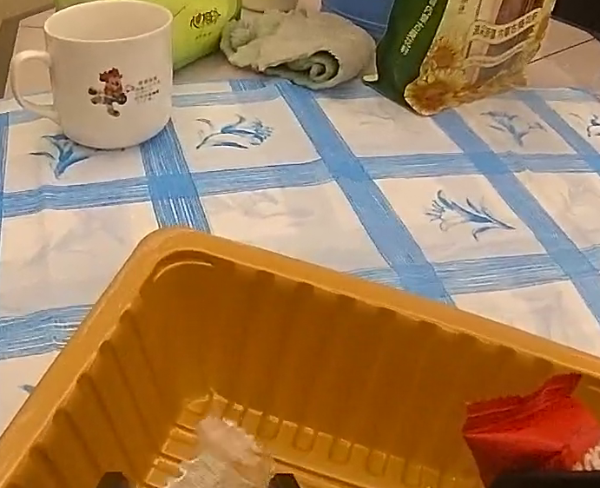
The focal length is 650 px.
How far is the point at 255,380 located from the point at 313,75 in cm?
31.0

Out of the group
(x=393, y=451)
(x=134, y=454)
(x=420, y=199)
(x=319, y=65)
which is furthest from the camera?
(x=319, y=65)

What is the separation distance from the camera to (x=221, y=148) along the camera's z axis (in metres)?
0.43

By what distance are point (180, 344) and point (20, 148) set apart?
0.23 m

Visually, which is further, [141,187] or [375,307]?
[141,187]

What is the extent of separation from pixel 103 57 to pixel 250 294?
7.87 inches

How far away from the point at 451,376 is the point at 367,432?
0.149ft

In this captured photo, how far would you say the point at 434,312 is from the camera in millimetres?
241

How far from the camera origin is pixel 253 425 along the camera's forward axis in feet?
0.87

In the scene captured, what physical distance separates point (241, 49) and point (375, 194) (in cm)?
20.2

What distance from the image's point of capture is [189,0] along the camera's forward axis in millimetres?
491

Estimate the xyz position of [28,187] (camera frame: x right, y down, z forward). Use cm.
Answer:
(-16.6, -3.8, 37.5)

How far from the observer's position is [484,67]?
0.52m

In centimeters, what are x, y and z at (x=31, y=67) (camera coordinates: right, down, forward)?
(-16.6, -11.7, 37.8)

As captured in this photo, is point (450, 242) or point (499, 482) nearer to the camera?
point (499, 482)

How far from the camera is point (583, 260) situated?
0.39 m

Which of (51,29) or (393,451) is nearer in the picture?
(393,451)

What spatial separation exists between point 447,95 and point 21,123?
1.090 feet

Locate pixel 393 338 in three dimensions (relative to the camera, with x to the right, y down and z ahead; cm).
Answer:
(3.6, 3.5, 24.3)

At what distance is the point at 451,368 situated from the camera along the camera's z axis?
242 mm

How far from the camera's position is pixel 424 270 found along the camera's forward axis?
35.7cm

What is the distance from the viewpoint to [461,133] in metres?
0.50

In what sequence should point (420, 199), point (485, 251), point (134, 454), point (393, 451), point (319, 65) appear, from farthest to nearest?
1. point (319, 65)
2. point (420, 199)
3. point (485, 251)
4. point (393, 451)
5. point (134, 454)
